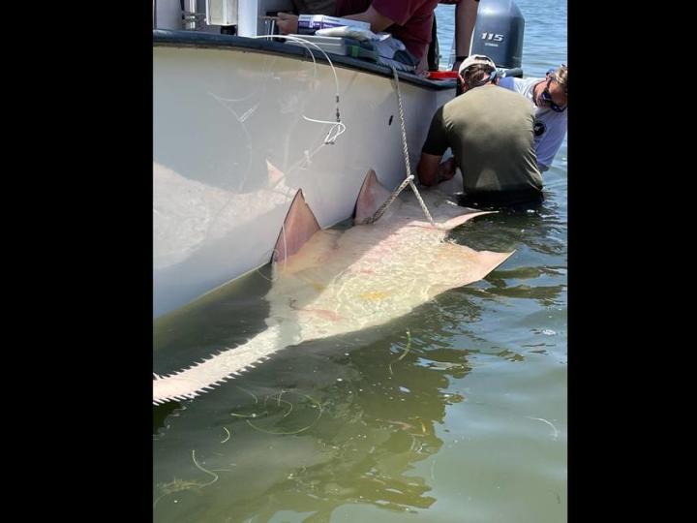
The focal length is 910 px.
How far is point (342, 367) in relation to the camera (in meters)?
3.48

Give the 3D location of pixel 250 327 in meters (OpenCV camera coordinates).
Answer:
(-0.41, 0.28, 3.81)

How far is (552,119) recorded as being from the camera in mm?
6817

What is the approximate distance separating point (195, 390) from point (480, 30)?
6.20 m

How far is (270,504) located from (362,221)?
3.13 meters

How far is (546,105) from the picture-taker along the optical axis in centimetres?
672

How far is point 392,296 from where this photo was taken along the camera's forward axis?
429cm

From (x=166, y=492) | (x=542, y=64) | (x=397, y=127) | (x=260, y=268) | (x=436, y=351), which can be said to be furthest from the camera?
(x=542, y=64)

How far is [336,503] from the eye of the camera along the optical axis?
2512 mm

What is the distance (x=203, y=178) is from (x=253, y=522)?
1775 mm

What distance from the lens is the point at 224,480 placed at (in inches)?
103

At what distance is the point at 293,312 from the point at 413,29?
302 centimetres

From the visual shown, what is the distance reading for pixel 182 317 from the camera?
12.9ft

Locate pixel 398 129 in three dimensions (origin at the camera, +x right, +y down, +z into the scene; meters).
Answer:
(0.33, -0.87, 5.96)

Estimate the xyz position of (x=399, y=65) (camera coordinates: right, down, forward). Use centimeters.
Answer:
(32, -124, 571)

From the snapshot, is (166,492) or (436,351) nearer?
(166,492)

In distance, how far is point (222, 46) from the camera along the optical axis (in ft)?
12.2

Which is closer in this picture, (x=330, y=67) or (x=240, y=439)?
(x=240, y=439)

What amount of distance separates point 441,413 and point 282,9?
3.40 m

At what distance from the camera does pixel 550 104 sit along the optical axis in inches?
263

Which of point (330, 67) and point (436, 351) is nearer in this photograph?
point (436, 351)

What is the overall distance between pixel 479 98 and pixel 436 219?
3.47 ft

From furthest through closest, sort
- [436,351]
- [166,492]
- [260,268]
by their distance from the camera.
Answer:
1. [260,268]
2. [436,351]
3. [166,492]
